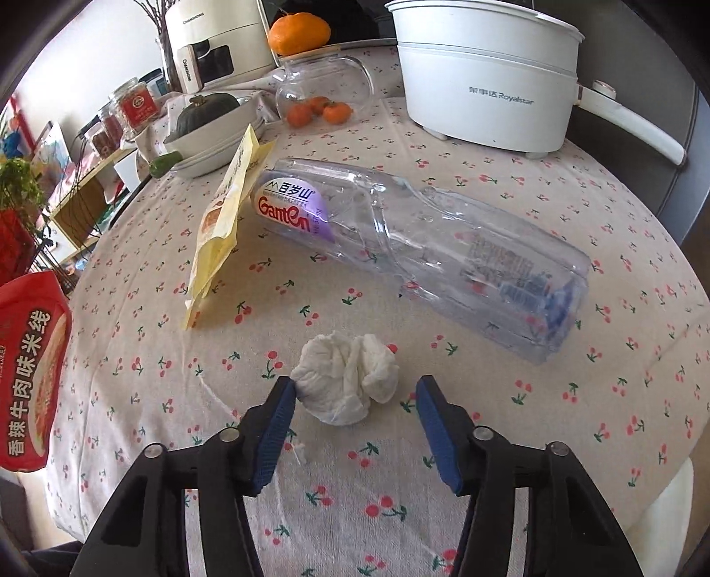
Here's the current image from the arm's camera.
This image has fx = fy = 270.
Query: Estimate depth: the crumpled white tissue at (348, 384). [metres] Format: JSON
Result: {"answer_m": 0.116}
Query: Looking at this photo, what's the depth of pixel (164, 375)? [metres] Format: JSON
Result: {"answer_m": 0.152}
Query: Find the real distance, not the image one, between the crumpled white tissue at (348, 384) and pixel (443, 110). [metres] Format: JSON
Result: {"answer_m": 0.279}
Query: How far away does pixel (358, 548) sit from the point where this was shot? [metres] Format: JSON
Result: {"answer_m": 0.090}
Query: Pixel (440, 222) is how far from the camera? [metres] Format: JSON
Result: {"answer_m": 0.111}
Query: Quick one: how much further out is pixel (443, 110) than pixel (477, 340)? [metres] Format: JSON
Result: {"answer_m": 0.082}
Query: How much distance lies between pixel (213, 295) and pixel (132, 309), point to point? [metres] Format: JSON
Result: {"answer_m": 0.105}
